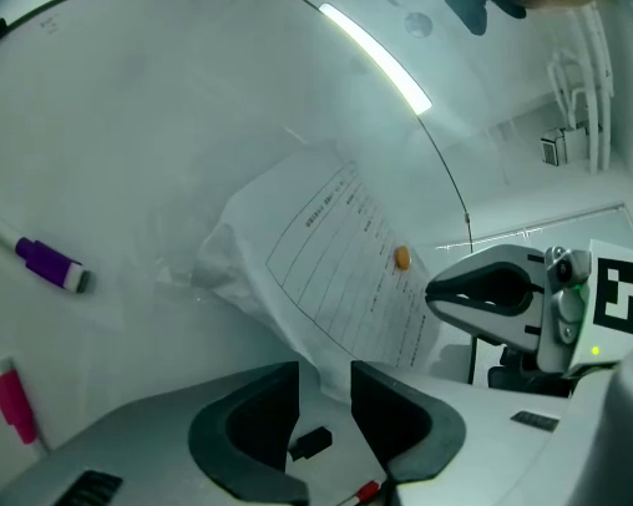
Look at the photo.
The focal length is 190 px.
### What's the depth of the surface at (454, 320) in this frame (centimetres)?
13.3 cm

### Tell me how far into the scene the surface at (369, 236) sits, measured from the camera. Use centimetres.
19.1 cm

### Give me the direct distance from the surface at (249, 252) to the surface at (454, 320). Use centimetres.
17.1 cm

### whats closer to the camera the surface at (350, 170) or the surface at (364, 394)
The surface at (364, 394)

### From the camera, how far is the surface at (249, 252) (centimetres)?
11.1 cm

### Give the depth of the surface at (170, 173) relative to the camera. Use centimetres.
9.2 cm

### Judge whether the surface at (288, 279) lies more than 6 cm away from the camera. True or false?
True

